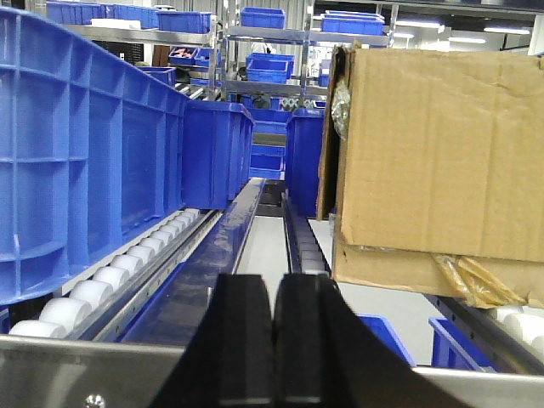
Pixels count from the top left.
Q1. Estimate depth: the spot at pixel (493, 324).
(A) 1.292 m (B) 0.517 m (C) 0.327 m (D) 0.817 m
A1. C

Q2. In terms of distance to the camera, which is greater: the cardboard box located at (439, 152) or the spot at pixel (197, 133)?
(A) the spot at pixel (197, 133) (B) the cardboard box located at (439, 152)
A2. A

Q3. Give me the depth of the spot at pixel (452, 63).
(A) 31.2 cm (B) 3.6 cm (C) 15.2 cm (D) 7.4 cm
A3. A

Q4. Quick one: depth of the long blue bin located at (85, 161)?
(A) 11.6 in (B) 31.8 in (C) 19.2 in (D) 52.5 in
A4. A

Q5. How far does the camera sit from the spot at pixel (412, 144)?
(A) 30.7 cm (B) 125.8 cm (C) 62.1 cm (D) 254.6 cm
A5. A

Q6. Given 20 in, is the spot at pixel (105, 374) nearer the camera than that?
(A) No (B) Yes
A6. B

